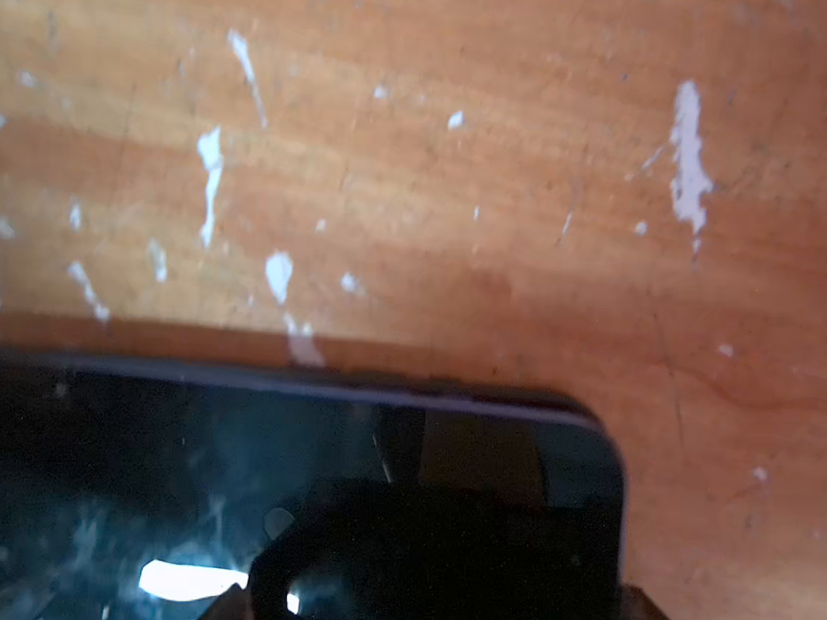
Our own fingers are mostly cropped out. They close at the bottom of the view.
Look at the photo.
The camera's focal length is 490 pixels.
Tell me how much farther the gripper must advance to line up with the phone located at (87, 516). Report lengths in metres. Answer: ~0.016 m
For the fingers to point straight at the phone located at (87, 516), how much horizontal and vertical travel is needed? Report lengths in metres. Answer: left 0.072 m, up 0.008 m
